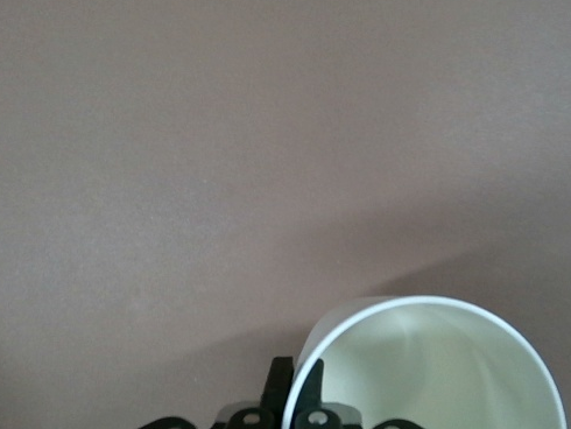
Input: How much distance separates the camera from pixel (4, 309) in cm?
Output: It's about 26.8 cm away.
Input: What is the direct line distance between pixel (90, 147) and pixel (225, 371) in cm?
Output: About 15.0 cm, straight-line.
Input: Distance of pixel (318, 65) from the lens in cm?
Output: Roughly 26.7 cm.
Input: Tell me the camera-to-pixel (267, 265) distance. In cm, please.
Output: Close to 26.3 cm.
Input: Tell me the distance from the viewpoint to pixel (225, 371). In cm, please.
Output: Its depth is about 26.1 cm.
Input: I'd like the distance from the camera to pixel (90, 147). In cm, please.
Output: I'd say 27.0 cm.
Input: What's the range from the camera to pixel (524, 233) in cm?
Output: 25.7 cm or so.
